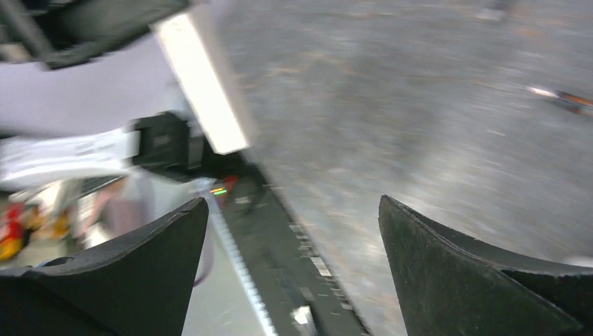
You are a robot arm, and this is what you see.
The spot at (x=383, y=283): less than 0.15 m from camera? no
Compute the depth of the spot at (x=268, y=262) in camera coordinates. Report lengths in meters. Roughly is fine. ~0.40 m
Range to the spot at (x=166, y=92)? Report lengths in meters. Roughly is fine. ~0.66 m
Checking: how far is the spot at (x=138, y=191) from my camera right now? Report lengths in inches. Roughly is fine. ~27 in
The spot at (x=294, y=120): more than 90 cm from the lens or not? no
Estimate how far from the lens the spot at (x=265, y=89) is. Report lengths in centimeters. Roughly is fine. ~45 cm
